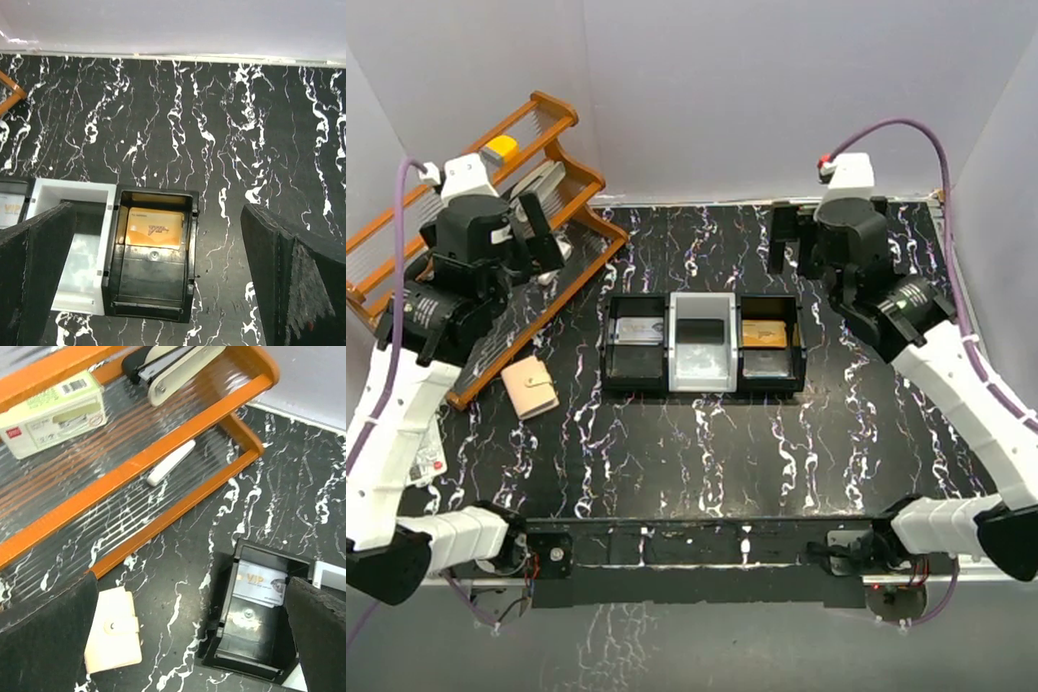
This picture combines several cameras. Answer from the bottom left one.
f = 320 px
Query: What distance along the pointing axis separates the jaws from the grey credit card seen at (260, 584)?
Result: About 0.195 meters.
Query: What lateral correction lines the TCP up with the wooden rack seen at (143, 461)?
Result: 0.059 meters to the left.
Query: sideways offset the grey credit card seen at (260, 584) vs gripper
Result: 0.104 meters to the right.
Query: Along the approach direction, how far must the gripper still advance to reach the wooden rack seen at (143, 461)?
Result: About 0.227 meters.
